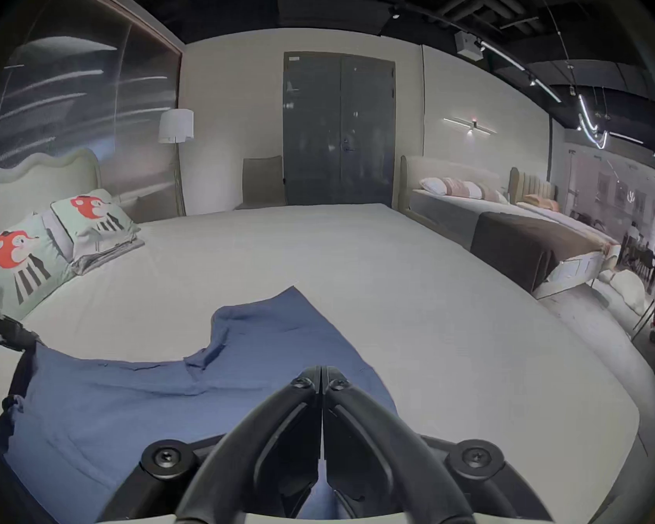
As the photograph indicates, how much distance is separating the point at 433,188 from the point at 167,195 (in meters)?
3.138

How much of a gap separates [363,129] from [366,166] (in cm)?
50.1

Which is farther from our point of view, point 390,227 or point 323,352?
point 390,227

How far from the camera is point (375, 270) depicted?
0.490 metres

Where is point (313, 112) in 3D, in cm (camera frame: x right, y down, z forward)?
(-17.3, -184.0, 232.3)

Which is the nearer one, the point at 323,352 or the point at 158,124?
the point at 323,352

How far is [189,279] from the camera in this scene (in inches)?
17.53

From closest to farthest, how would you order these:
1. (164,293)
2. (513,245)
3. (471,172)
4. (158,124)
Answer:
(164,293) → (513,245) → (158,124) → (471,172)

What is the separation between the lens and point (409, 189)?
104.43 inches

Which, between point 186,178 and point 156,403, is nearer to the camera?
point 156,403

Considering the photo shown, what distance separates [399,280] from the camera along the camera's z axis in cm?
44.8

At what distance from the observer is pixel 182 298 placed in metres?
0.374

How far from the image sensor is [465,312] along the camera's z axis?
342 millimetres

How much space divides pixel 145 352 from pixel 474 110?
4.217 meters

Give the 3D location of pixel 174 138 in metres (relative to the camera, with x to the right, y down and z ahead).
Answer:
(-1.485, -1.226, 1.606)

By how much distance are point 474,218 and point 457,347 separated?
1.697 meters

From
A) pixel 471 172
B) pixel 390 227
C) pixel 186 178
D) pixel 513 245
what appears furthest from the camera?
pixel 471 172

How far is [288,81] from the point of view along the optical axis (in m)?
2.105

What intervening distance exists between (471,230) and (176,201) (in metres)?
3.161

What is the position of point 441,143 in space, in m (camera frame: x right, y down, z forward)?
(1.627, -1.728, 2.628)

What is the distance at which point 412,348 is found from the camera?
275 mm

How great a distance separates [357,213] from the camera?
1040 mm

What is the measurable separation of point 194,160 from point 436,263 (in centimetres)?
293.0
